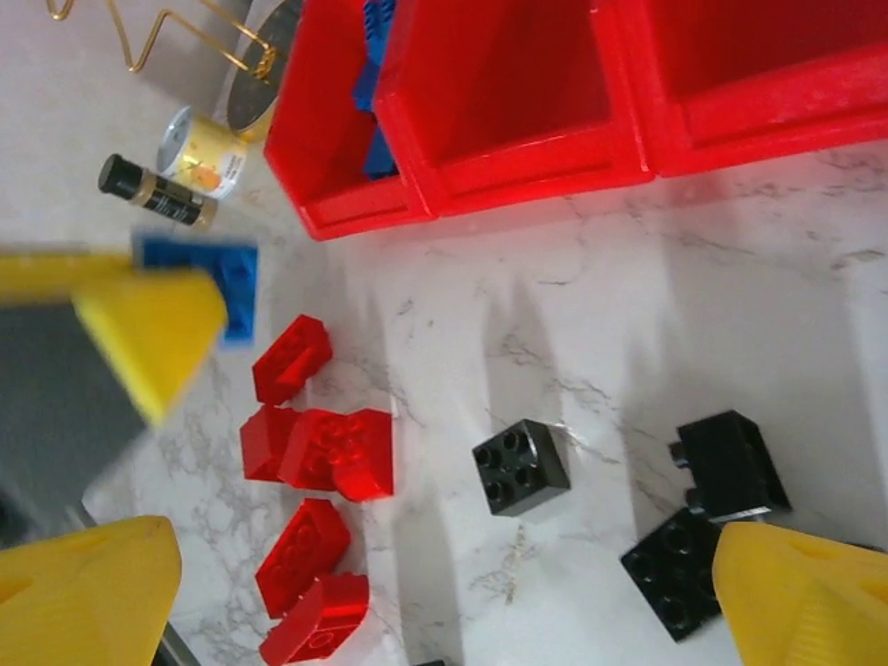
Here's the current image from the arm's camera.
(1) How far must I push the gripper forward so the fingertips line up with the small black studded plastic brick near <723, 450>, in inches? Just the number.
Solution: 2.8
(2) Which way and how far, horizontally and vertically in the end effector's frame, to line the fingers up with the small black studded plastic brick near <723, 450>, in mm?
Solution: 86 right, 31 down
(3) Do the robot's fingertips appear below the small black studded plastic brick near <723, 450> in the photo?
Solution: yes
